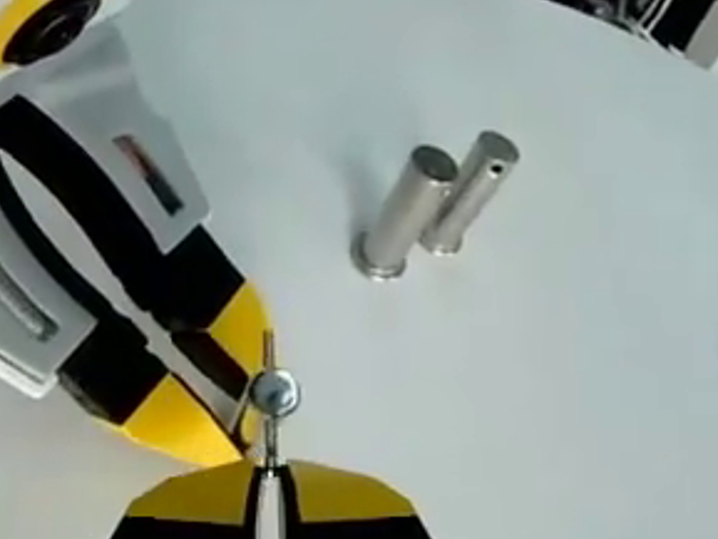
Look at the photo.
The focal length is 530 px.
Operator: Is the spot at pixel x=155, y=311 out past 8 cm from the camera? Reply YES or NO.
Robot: YES
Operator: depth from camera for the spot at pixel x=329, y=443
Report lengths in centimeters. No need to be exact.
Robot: approximately 19 cm
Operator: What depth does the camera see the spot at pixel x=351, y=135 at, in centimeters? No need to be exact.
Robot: approximately 29 cm
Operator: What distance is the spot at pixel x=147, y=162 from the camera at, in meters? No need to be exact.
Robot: approximately 0.13 m
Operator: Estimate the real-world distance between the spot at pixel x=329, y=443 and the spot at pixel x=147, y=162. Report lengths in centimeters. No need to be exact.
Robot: approximately 12 cm
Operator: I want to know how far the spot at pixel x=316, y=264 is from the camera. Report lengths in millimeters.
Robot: approximately 230 mm
